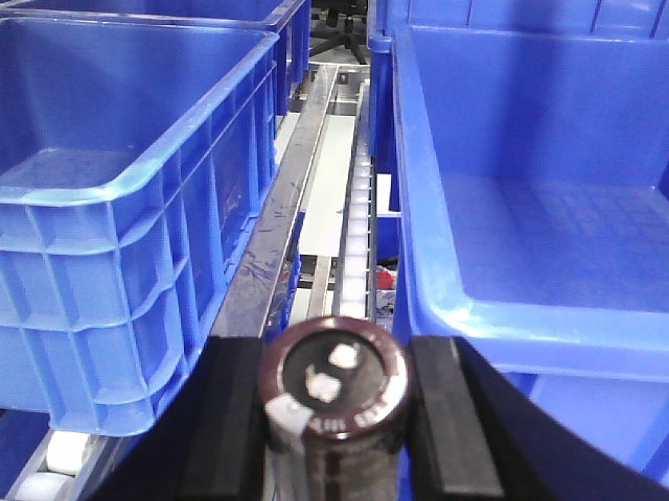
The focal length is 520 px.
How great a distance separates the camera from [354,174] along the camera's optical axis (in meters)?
0.612

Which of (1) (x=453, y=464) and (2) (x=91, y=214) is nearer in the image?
(1) (x=453, y=464)

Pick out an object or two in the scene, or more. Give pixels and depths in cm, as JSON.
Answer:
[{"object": "blue bin", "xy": [545, 210], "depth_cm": 55.6}, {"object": "steel divider", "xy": [278, 240], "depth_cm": 50.2}, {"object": "cylindrical capacitor", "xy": [336, 387], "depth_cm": 9.3}]

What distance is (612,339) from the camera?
164mm

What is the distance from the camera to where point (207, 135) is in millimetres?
351

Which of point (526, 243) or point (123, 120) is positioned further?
point (123, 120)

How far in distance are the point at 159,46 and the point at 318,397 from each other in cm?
59.2

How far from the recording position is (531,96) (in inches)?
22.54

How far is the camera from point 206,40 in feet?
1.922

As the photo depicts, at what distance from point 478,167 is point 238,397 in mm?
569

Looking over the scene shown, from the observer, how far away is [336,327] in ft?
0.340

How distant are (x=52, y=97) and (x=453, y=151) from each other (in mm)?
483

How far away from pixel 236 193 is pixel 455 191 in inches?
10.26

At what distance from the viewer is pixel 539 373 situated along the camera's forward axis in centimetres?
16.6

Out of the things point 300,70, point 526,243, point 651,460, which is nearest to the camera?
point 651,460

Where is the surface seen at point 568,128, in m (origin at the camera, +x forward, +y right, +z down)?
(0.584, 0.263, -0.118)

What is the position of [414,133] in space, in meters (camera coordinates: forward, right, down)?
(0.298, 0.047, -0.058)

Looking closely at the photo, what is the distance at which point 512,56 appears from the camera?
558mm
